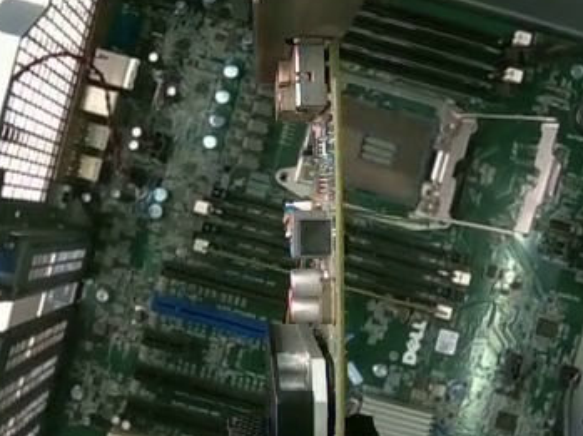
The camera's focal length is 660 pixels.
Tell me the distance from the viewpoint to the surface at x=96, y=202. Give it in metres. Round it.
0.37 metres

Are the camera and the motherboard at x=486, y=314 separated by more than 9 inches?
Yep

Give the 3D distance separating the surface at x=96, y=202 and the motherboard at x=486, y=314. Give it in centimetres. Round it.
23 centimetres

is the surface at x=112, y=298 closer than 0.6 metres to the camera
Yep

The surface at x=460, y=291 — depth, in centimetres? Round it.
38 centimetres

